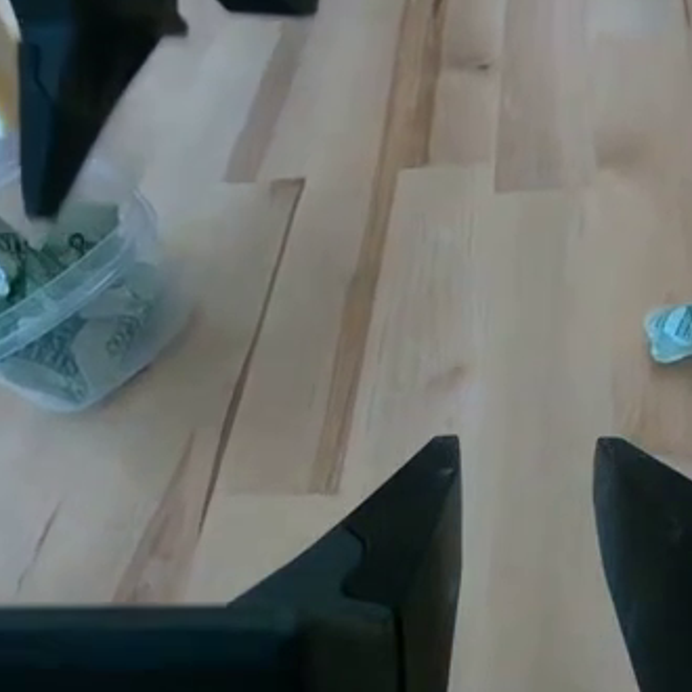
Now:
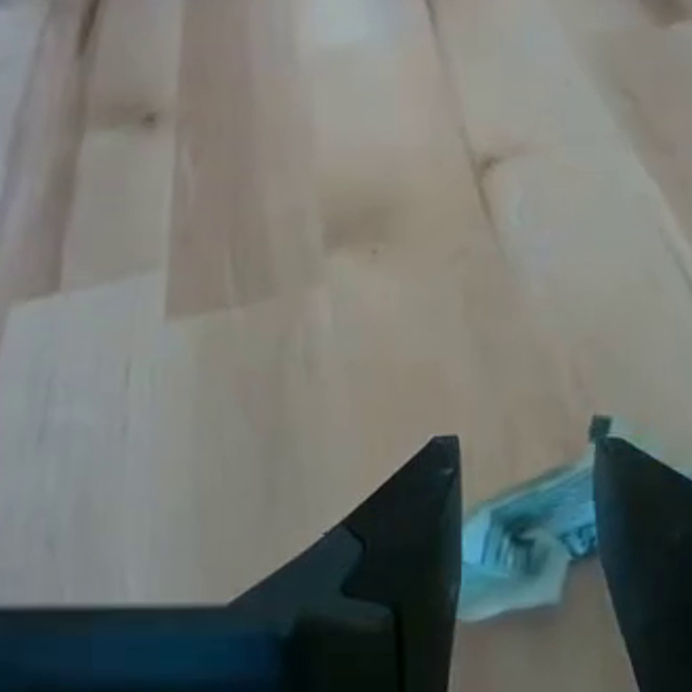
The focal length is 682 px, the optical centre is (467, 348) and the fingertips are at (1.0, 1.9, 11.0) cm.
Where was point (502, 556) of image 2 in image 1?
[689, 331]
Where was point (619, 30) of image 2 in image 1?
out of view
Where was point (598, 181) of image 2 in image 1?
out of view
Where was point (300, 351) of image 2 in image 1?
[576, 225]
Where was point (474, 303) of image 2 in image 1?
[689, 213]
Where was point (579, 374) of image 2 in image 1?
out of view
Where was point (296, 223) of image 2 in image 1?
[579, 148]
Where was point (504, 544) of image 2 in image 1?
[691, 324]
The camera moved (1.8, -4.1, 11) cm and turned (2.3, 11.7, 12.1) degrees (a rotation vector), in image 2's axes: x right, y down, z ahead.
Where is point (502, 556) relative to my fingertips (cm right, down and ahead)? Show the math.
Match in image 1: (689, 331)
Lens distortion: small
Corrected for the turn = (689, 331) rotated by (-2.3, -11.7, -12.1) degrees = (538, 329)
Disparity in y = 329 - 556 = -227 px
Pixels from centre = 329 - 348 = -19 px
Depth = (focal length · move down - pixels from centre · move ahead) / disparity = (682 · (-4.1) - (-19) · 11) / (-227) = (-2796.2 - (-209)) / (-227) = -2587.2 / (-227) = 11.4 cm
Right of the camera = (x - centre x) · depth / focal length = (502 - 467) · 11.4 / 682 = 0.6 cm
Down from the camera = (y - centre y) · depth / focal length = (556 - 348) · 11.4 / 682 = 3.5 cm
Offset = (right, down, depth) - fingertips = (0.6, 3.5, 11.4) - (1.0, 1.9, 11.0) = (-0.4, 1.6, 0.4) cm
Would the fingertips close on that exact spot? maybe
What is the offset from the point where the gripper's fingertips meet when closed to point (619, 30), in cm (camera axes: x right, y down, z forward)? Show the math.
Match in image 1: out of view, so can't triangulate
Depth ≈ 22.6 cm
Right of the camera = (x - centre x) · depth / focal length = (619 - 467) · 22.6 / 682 = 5.0 cm
Down from the camera = (y - centre y) · depth / focal length = (30 - 348) · 22.6 / 682 = -10.5 cm
Offset = (right, down, depth) - fingertips = (5.0, -10.5, 22.6) - (1.0, 1.9, 11.0) = (4.0, -12.4, 11.6) cm
Would the fingertips close on that exact spot? no
